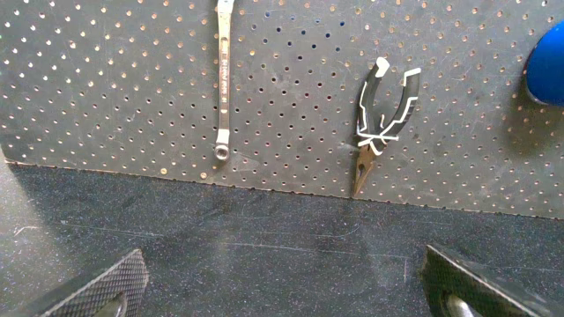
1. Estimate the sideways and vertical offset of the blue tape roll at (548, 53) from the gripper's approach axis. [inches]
You'd move 10.3 in to the right and 1.6 in up.
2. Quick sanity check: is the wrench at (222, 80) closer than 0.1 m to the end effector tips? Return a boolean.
false
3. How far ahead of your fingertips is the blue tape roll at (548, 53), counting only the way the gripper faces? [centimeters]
Around 25.3 cm forward.
